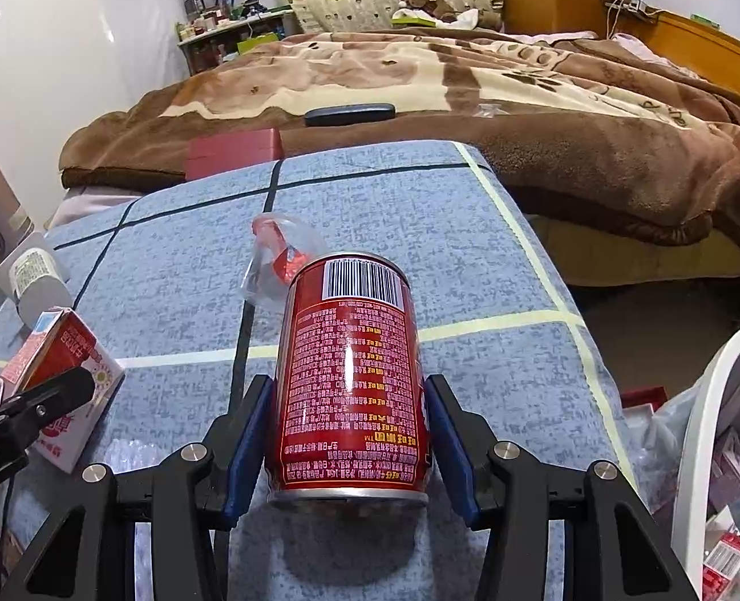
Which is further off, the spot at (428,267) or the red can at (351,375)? spot at (428,267)
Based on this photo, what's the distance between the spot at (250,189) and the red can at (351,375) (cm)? 22.6
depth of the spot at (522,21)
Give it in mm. 1468
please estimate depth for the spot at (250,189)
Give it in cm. 26.6
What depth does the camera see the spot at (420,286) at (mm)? 175
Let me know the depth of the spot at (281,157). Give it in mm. 350
